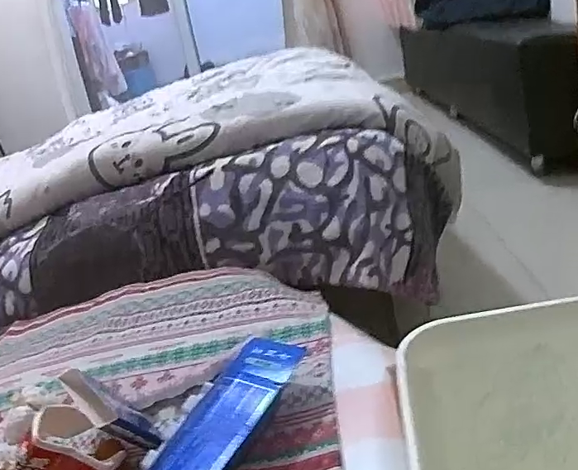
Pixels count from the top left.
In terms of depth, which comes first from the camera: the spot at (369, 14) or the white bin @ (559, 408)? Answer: the white bin @ (559, 408)
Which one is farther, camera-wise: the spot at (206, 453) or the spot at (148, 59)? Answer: the spot at (148, 59)
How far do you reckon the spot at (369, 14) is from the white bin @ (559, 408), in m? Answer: about 2.348 metres
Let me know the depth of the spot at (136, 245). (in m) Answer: about 0.650 metres
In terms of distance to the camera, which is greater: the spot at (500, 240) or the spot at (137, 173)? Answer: the spot at (500, 240)
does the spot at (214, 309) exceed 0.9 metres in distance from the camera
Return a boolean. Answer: false
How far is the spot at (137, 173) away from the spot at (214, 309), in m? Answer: about 0.300 metres
